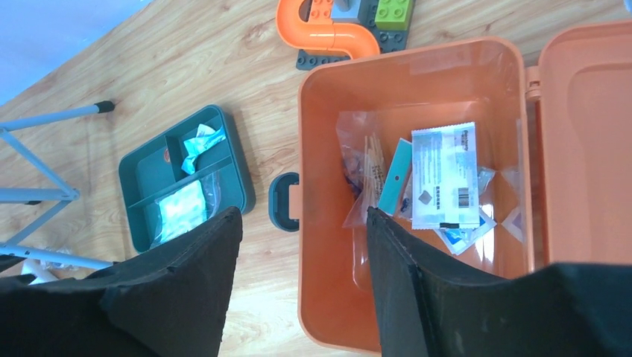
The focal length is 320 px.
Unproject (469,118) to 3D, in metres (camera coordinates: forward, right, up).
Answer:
(0.317, 0.157, 0.058)

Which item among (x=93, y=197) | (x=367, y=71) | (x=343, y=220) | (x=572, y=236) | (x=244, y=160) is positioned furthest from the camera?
(x=93, y=197)

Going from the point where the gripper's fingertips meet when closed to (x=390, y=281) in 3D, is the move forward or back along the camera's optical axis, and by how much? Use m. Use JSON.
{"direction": "back", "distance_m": 0.057}

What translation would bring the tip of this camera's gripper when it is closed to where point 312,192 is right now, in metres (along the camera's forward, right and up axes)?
(0.116, 0.006, 0.005)

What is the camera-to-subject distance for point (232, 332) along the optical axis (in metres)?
0.419

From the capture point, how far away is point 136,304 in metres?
0.063

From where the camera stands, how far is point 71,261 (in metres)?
0.446

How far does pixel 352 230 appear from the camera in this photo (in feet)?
1.150

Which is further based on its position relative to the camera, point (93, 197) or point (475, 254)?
point (93, 197)

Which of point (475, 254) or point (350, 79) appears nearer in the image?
point (350, 79)

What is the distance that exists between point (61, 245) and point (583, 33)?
2.546 ft

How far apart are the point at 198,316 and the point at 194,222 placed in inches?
14.48

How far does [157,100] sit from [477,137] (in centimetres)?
45.8

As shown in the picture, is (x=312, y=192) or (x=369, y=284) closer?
(x=312, y=192)

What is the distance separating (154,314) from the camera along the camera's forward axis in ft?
0.232

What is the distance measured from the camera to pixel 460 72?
0.255 meters

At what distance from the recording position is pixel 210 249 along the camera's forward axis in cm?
10.5

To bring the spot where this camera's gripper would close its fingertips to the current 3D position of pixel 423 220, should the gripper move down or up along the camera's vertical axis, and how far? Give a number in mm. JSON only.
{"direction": "down", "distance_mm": 24}

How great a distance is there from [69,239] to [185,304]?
0.643m

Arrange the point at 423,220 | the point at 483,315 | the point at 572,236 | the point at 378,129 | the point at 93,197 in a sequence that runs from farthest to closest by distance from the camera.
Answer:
the point at 93,197 → the point at 378,129 → the point at 423,220 → the point at 572,236 → the point at 483,315

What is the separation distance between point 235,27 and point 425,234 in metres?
0.373

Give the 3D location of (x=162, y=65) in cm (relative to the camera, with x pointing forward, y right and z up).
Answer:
(50.5, -23.9, 17.8)

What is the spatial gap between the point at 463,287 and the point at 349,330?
238 millimetres

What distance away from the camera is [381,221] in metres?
0.119

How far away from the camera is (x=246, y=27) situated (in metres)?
0.442

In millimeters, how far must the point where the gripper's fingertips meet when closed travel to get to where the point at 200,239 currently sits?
55

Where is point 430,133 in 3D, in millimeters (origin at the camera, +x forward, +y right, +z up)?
(321, 118, 43)
